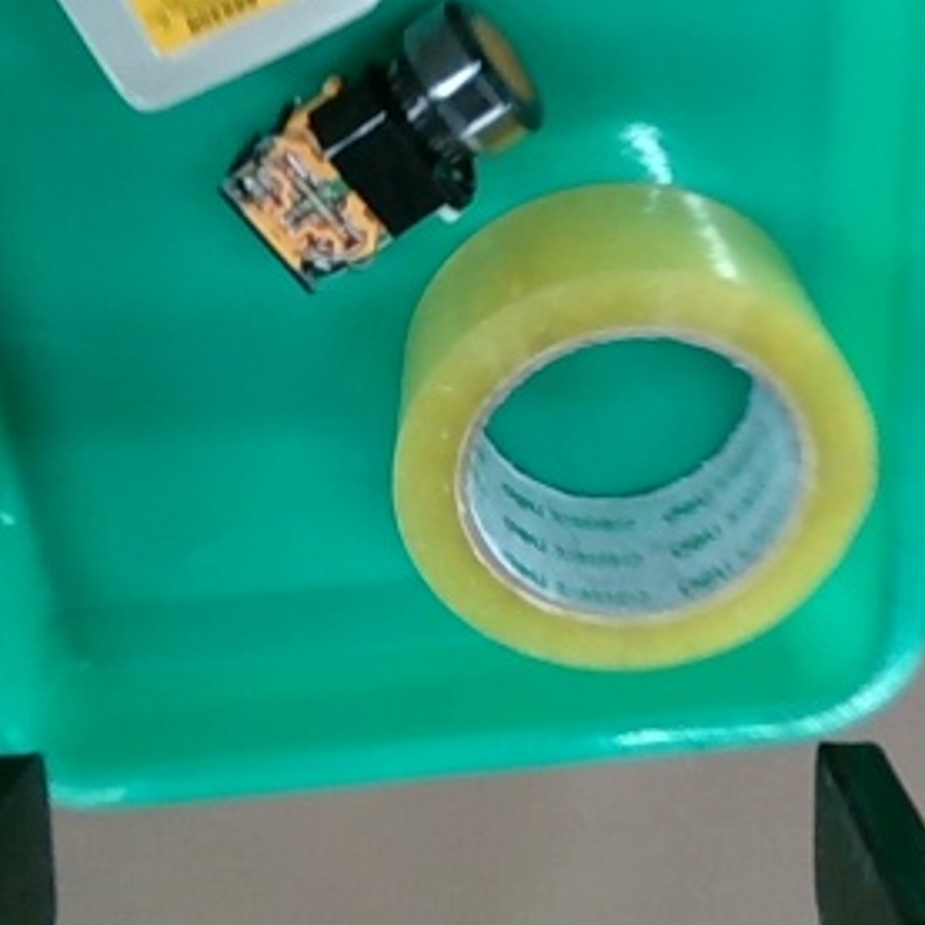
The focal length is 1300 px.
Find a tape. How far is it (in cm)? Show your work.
Pixel: (669, 572)
Edge pixels: (495, 226), (734, 644)
Size in pixels = √((734 - 495)² + (644 - 226)²) = 482 px
Actual size ≈ 11.9 cm
Distance from the camera = focal length · actual size / size in pixels = 1300 · 11.9 / 482 = 32.1 cm
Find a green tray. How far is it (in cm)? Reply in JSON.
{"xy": [68, 355], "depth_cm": 32.7}
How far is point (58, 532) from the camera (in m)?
0.350
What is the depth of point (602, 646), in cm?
32.0
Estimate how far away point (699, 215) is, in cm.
30.7
